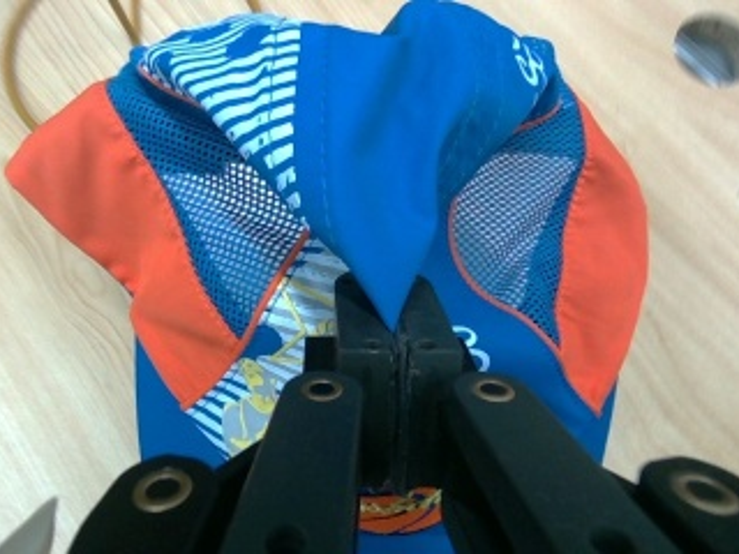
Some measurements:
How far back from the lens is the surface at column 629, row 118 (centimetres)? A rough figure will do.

31 centimetres

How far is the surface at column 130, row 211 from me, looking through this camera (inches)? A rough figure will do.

5 inches

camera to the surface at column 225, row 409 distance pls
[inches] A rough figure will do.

6 inches

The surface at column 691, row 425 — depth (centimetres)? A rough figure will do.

27 centimetres

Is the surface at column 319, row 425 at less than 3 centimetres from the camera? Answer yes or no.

No

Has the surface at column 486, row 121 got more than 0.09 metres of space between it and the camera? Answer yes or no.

Yes

